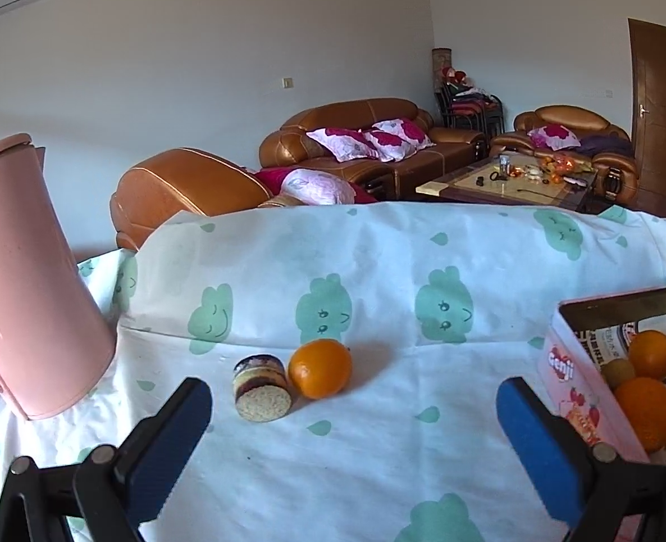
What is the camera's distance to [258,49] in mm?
2232

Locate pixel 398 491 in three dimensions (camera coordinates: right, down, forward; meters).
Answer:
(0.031, 0.108, 0.142)

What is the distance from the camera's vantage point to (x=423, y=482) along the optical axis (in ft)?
0.470

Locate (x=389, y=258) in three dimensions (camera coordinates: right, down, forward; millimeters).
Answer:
(45, -10, 271)

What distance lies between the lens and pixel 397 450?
0.536ft

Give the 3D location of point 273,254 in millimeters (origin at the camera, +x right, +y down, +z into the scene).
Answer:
(-51, -14, 290)

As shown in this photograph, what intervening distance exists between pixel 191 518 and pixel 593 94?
455.2cm

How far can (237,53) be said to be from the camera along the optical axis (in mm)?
2132

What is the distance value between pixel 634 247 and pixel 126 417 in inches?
16.61

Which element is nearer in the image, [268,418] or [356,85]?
[268,418]

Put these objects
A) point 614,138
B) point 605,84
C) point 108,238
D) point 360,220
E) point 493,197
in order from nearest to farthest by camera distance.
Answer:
point 360,220
point 493,197
point 108,238
point 614,138
point 605,84

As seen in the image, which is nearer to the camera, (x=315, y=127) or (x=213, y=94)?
(x=213, y=94)

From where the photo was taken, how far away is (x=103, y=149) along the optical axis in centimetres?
168.0

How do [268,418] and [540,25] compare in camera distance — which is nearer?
[268,418]

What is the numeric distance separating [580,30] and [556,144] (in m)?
1.726

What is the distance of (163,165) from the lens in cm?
113.1

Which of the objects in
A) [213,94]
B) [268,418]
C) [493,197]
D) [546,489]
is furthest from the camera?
[213,94]

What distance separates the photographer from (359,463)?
160mm

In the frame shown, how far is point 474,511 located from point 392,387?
9.5cm

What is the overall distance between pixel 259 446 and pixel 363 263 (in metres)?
0.160

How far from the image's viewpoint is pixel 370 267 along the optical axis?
0.896 ft

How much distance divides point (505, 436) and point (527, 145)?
3.493 m

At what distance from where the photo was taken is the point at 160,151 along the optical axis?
6.468 feet
